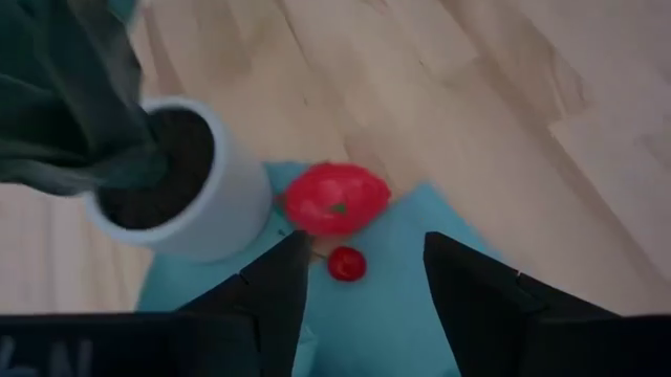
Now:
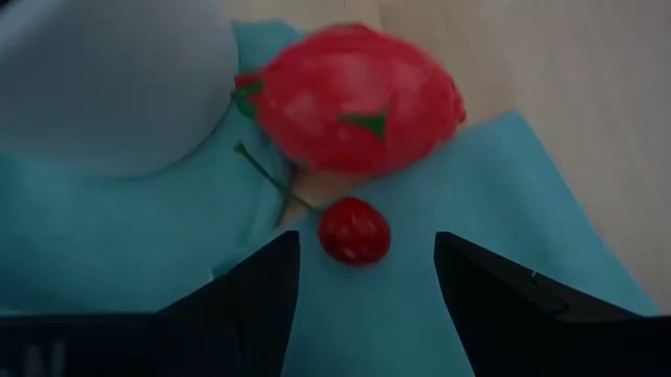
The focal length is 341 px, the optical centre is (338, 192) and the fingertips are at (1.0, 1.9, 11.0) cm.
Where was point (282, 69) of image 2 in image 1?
[296, 192]
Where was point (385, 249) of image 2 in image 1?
[364, 270]
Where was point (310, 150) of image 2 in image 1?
[315, 226]
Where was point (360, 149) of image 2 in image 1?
[339, 221]
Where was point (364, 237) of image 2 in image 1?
[351, 265]
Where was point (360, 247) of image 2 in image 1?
[350, 272]
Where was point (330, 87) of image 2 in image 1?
[319, 196]
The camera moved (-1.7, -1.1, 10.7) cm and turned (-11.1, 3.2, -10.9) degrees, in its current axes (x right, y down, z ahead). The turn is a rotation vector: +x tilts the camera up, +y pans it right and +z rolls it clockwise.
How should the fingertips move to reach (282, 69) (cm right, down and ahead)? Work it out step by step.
Match in image 1: (296, 192)
Lens distortion: small
Without the rotation = (296, 192) rotated by (11.1, -3.2, 10.9) degrees = (283, 115)
Parallax in y = 115 - 69 = 46 px
Pixels from centre = 115 - 192 = -77 px
Depth = (focal length * move down - pixels from centre * move ahead) / parallax = (341 * (-1.1) - (-77) * 10.7) / 46 = (-375.1 - (-823.9)) / 46 = 448.8 / 46 = 9.8 cm
Right of the camera = (x - centre x) * depth / focal length = (282 - 338) * 9.8 / 341 = -1.6 cm
Down from the camera = (y - centre y) * depth / focal length = (69 - 192) * 9.8 / 341 = -3.5 cm
Offset = (right, down, depth) - fingertips = (-1.6, -3.5, 9.8) - (1.0, 1.9, 11.0) = (-2.6, -5.4, -1.2) cm
Between the fingers? no
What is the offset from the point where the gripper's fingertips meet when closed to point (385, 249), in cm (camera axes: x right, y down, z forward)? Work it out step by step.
Match in image 1: (364, 270)
Lens distortion: small
Without the rotation = (364, 270) rotated by (11.1, -3.2, 10.9) degrees = (336, 205)
Parallax in x = 336 - 385 = -49 px
Pixels from centre = 336 - 338 = -2 px
Depth = (focal length * move right - pixels from centre * move ahead) / parallax = (341 * (-1.7) - (-2) * 10.7) / (-49) = (-579.7 - (-21.4)) / (-49) = -558.3 / (-49) = 11.4 cm
Right of the camera = (x - centre x) * depth / focal length = (385 - 338) * 11.4 / 341 = 1.6 cm
Down from the camera = (y - centre y) * depth / focal length = (249 - 192) * 11.4 / 341 = 1.9 cm
Offset = (right, down, depth) - fingertips = (1.6, 1.9, 11.4) - (1.0, 1.9, 11.0) = (0.6, 0.0, 0.4) cm
Between the fingers? yes
